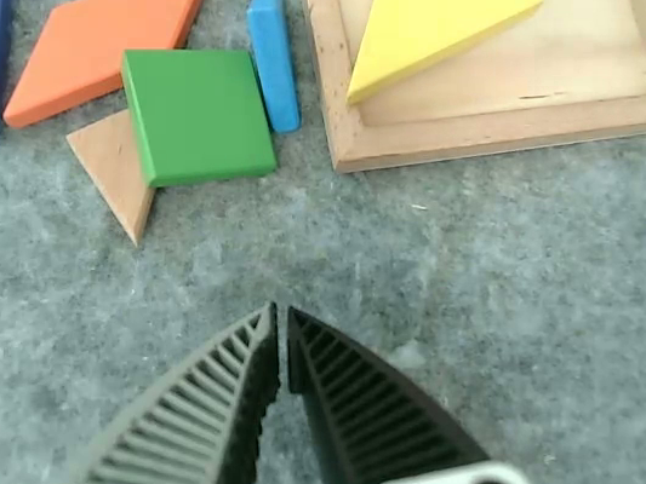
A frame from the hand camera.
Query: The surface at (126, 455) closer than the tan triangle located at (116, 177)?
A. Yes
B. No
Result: A.
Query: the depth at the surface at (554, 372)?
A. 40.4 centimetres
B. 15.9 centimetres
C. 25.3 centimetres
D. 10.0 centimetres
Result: B.
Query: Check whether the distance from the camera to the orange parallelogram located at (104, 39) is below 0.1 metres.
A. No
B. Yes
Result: A.
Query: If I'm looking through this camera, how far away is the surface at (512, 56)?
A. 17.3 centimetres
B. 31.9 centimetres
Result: A.
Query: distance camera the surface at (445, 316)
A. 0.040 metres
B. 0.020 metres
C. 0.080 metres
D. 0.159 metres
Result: D.
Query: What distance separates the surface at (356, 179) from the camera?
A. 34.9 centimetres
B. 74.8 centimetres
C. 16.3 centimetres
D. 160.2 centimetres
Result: C.
